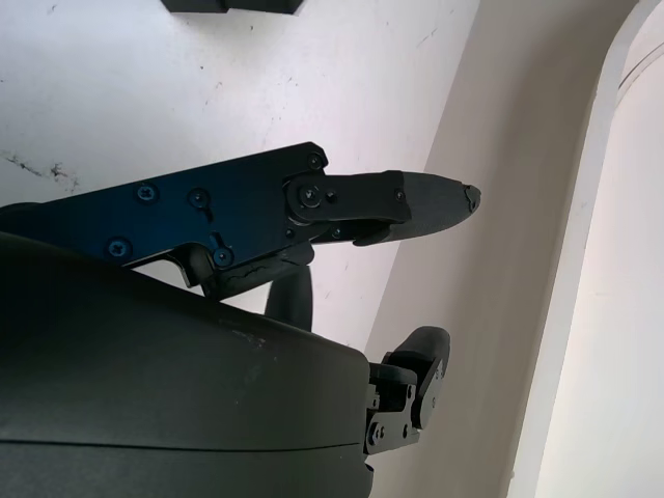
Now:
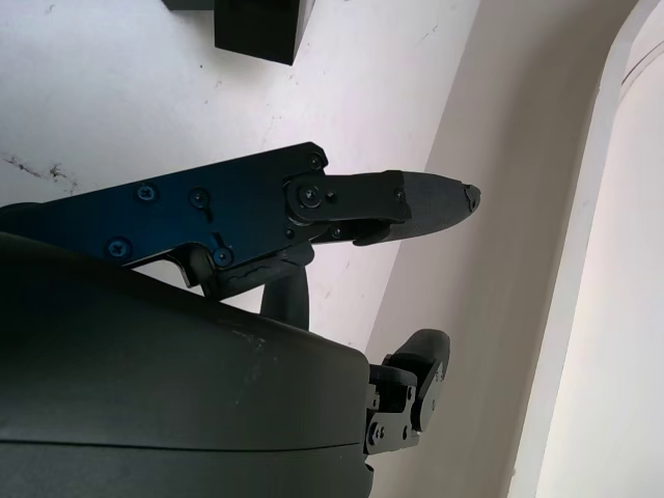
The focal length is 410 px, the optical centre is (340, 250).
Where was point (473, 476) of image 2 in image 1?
[472, 478]
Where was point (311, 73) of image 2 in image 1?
[311, 75]
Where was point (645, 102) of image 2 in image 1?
[643, 104]
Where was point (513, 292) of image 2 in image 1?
[511, 293]
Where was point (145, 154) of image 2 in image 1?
[146, 153]
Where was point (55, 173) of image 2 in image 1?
[56, 173]
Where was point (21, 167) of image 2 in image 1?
[22, 166]
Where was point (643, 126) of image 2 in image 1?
[641, 128]
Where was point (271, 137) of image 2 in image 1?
[271, 138]
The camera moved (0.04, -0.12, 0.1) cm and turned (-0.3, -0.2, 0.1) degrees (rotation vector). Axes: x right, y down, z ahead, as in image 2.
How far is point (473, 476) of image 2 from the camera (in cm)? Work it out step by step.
Match in image 1: (472, 478)
Lens distortion: small
Corrected for the turn = (472, 478) rotated by (0.3, 0.2, -0.1) degrees = (474, 475)
Parallax in x = 474 − 473 = 1 px, too small to triangulate
Depth by eye ≈ 65.9 cm
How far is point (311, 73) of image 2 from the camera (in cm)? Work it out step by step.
Match in image 1: (311, 75)
Lens distortion: small
Corrected for the turn = (311, 75) rotated by (0.3, 0.2, -0.1) degrees = (312, 73)
Parallax in x = 312 − 311 = 1 px, too small to triangulate
Depth by eye ≈ 33.4 cm
